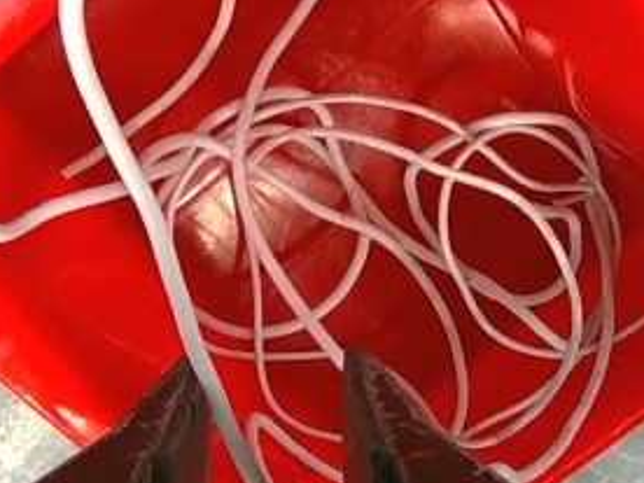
For my depth test, please say which of the point at [540, 344] and the point at [290, 1] is the farther object.
The more distant is the point at [540, 344].
Relative to the point at [129, 432], how far back does the point at [215, 355] sit?
Looks like 3.8 inches.
From this vantage point, how far off is the point at [411, 43]?
It's 8.1 inches away.
Guess how far the point at [302, 481] is from the lens.
It's roughly 7.9 inches from the lens.
